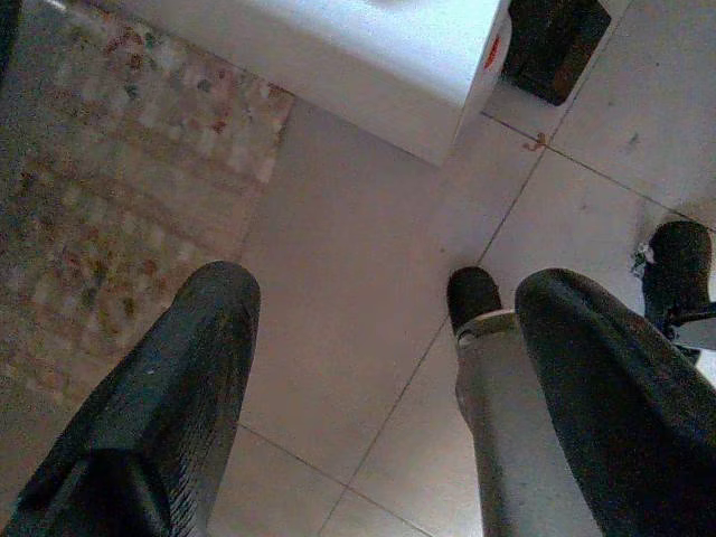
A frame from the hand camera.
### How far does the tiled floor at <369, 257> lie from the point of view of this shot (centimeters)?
62.8 centimeters.

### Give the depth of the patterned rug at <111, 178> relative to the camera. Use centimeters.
67.7 centimeters.

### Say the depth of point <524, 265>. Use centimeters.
59.5 centimeters.

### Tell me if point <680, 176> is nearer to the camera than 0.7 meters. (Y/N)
Y.

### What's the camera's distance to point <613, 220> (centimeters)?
56.3 centimeters.

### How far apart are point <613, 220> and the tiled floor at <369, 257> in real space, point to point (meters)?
0.315 meters.

